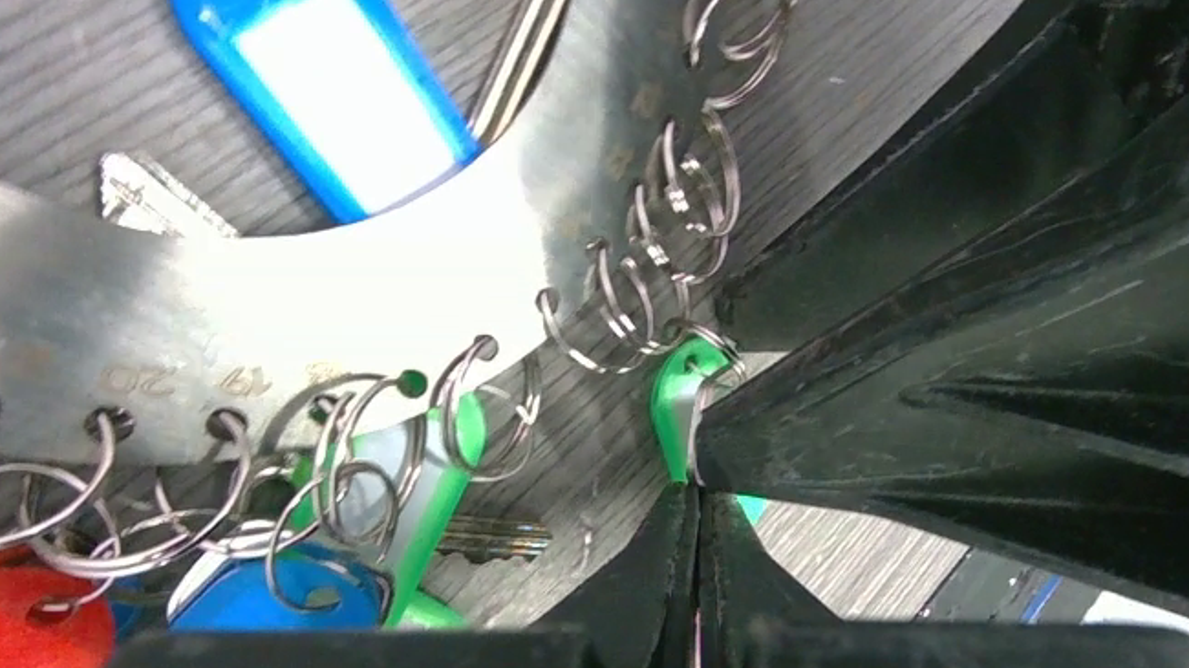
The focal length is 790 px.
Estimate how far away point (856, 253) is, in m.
0.13
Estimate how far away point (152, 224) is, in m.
0.09
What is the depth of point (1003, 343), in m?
0.10
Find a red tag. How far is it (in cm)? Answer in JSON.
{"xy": [15, 663], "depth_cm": 8.7}
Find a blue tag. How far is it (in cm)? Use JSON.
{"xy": [306, 46], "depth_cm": 9.1}
